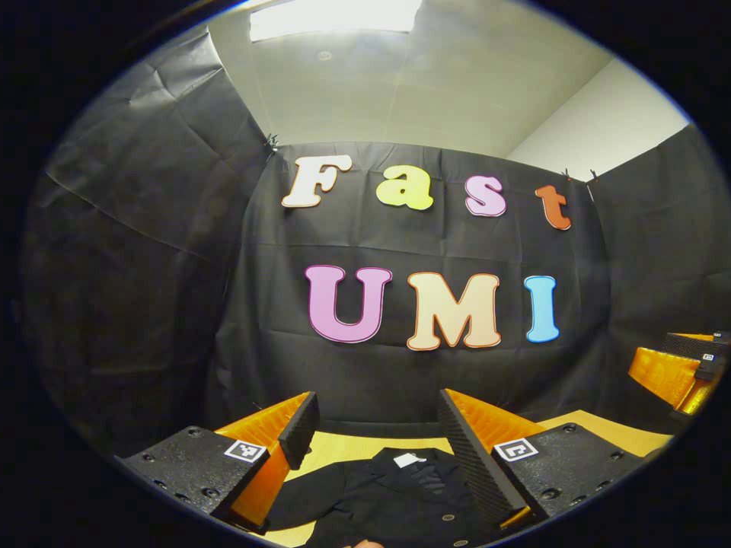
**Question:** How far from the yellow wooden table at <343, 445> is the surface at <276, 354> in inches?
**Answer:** Close to 17.0 inches.

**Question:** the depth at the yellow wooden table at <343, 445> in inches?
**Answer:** Somewhere near 19.4 inches.

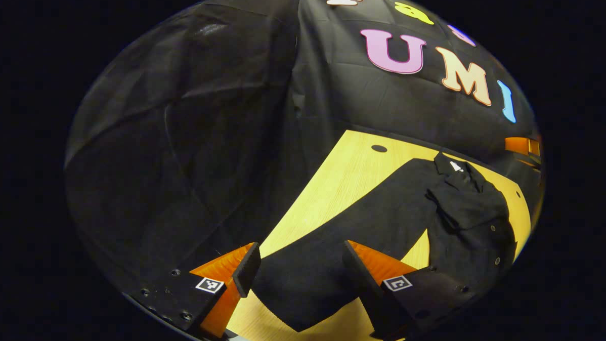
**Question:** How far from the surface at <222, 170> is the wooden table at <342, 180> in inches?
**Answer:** Close to 11.6 inches.

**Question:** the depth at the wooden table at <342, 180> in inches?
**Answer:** Somewhere near 12.5 inches.

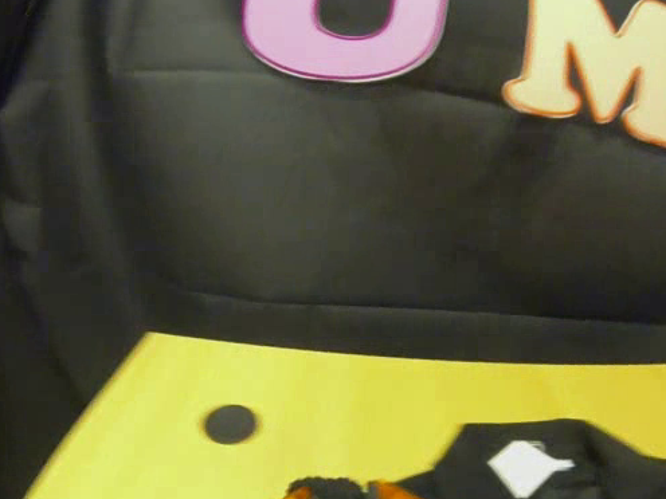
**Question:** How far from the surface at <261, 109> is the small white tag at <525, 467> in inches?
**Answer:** Close to 20.9 inches.

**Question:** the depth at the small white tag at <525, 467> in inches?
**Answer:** Somewhere near 10.8 inches.

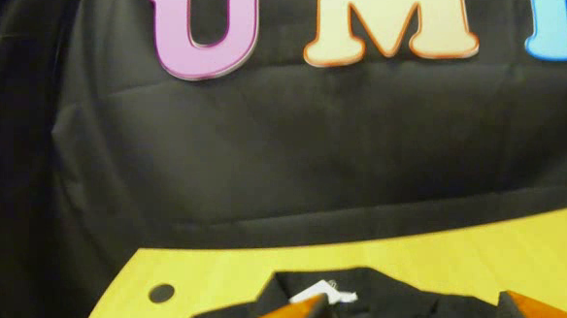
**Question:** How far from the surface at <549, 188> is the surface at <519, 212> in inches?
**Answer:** Close to 3.8 inches.

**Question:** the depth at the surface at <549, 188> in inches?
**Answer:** Somewhere near 18.8 inches.

